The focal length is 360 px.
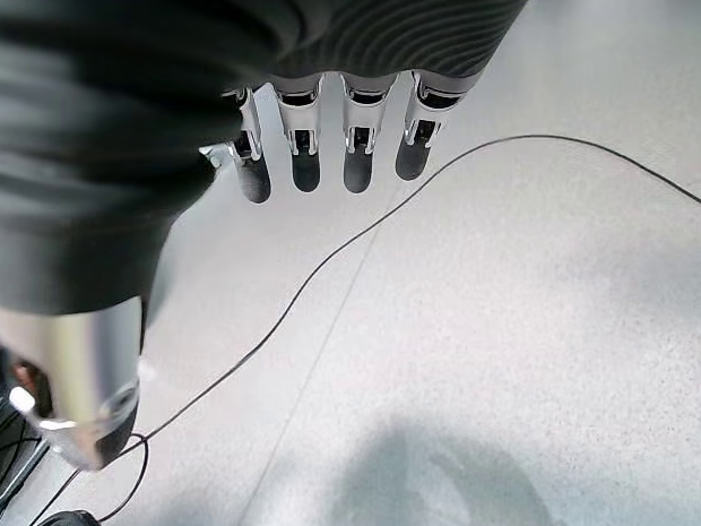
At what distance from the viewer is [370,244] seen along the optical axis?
0.75m

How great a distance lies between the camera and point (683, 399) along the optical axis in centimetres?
43.7

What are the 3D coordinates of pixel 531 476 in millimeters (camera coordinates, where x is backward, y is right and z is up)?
(-438, 218, -258)

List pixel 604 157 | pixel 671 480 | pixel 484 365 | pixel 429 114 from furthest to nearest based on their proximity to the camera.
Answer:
pixel 604 157, pixel 484 365, pixel 671 480, pixel 429 114

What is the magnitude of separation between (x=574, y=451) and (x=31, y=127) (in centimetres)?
55.8

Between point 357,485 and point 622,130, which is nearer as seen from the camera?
point 357,485

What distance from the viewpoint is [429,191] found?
77.7cm

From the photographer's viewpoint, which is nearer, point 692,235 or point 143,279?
point 143,279

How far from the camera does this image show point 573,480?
16.71 inches

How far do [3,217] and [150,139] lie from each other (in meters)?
0.02

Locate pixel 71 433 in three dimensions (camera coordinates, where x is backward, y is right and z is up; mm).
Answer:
(-63, -51, -31)

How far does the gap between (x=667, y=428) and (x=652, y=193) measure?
1.220 ft

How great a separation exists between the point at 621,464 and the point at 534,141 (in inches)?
23.01

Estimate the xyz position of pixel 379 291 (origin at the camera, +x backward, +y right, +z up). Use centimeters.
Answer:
(-67.4, 5.3, -5.3)

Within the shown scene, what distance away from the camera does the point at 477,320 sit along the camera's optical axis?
57.3cm

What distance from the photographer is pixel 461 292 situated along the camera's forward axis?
0.61m

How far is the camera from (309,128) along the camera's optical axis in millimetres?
147

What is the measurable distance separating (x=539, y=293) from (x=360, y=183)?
47.2cm

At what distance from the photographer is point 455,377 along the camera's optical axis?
1.752ft

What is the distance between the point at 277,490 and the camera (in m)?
0.53

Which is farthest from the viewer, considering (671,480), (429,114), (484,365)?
(484,365)

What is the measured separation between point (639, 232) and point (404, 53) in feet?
2.17

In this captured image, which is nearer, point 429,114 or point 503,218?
point 429,114
